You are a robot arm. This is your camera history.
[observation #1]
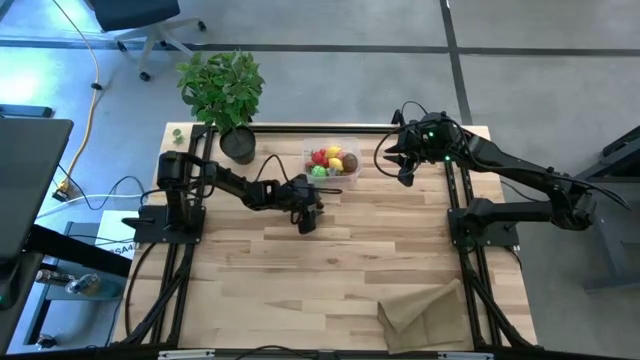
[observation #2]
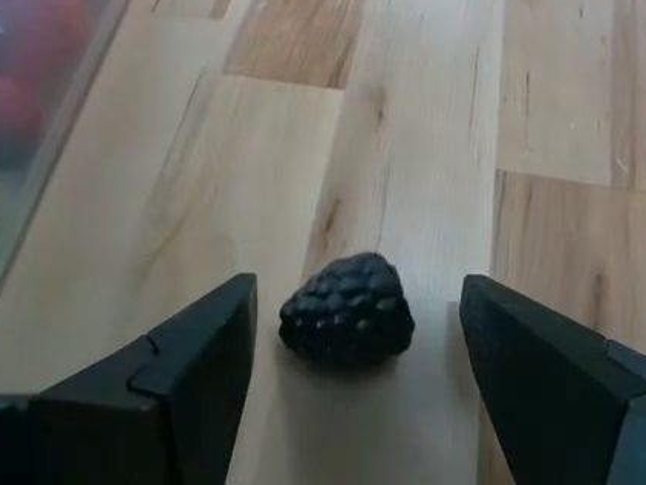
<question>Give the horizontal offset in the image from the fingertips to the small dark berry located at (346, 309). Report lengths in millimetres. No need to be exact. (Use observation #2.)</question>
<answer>The side offset from the fingertips to the small dark berry located at (346, 309) works out to 6 millimeters to the left.</answer>
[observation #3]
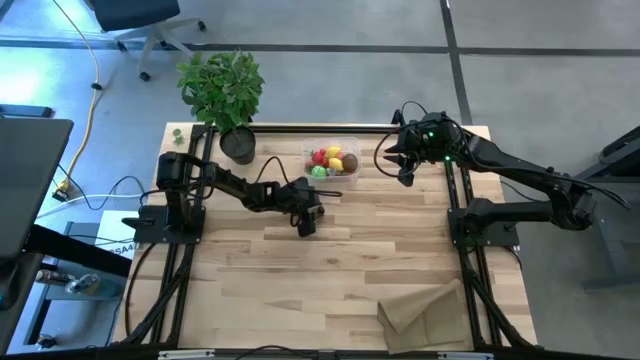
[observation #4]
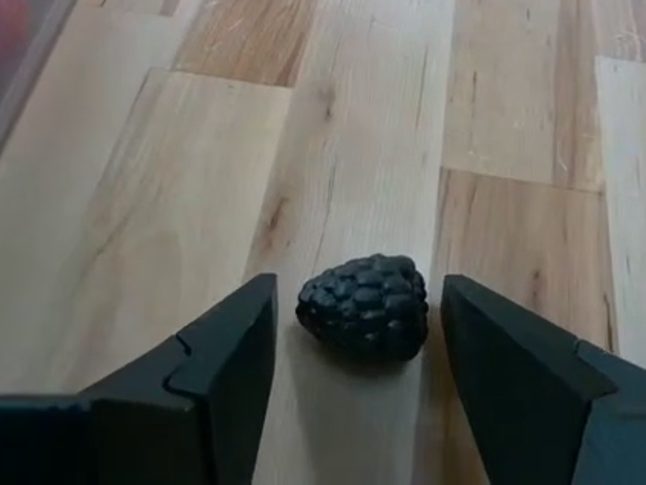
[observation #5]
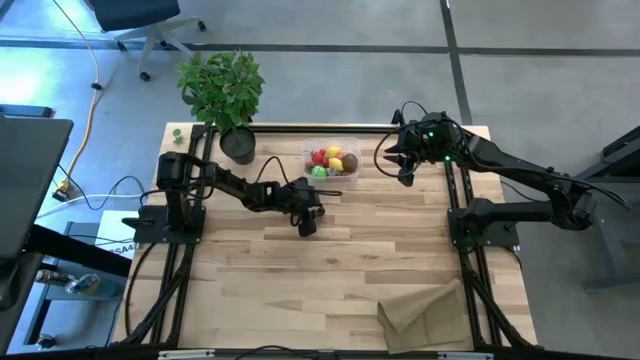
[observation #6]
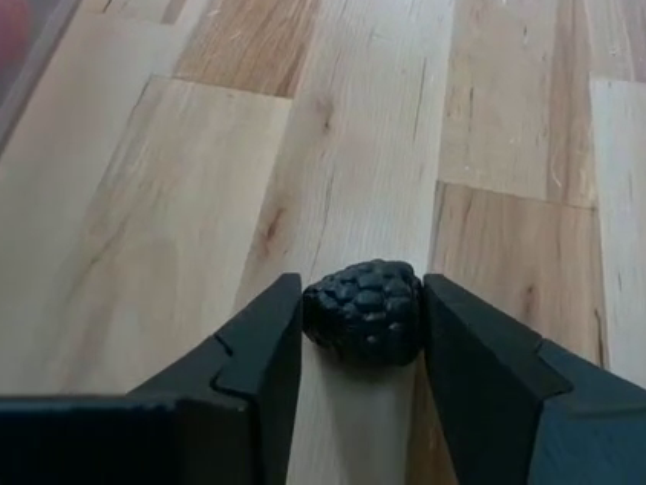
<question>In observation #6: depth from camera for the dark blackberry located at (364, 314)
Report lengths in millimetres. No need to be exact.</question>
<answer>The range from the camera to the dark blackberry located at (364, 314) is 100 millimeters.</answer>
